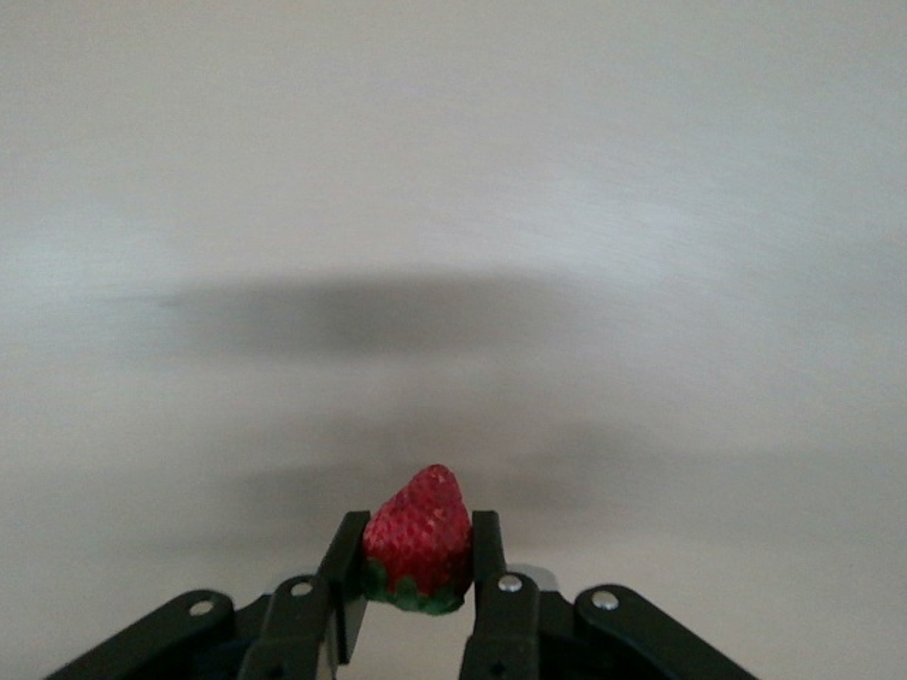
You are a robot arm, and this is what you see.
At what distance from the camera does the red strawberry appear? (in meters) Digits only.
0.142

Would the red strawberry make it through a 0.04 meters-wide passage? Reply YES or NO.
YES

